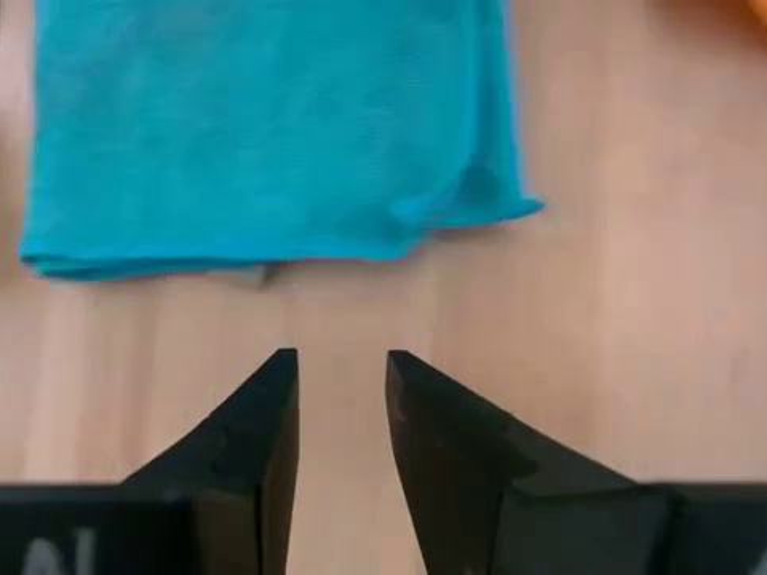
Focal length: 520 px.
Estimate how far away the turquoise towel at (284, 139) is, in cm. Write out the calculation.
Actual size ~ 16.0 cm
Edge pixels: (37, 139), (515, 139)
Apparent size = 515 - 37 = 478 px
Depth = focal length * actual size / apparent size = 520 * 16.0 / 478 = 17.4 cm
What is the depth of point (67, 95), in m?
0.186
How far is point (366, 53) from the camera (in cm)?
16.7
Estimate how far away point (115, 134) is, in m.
0.181
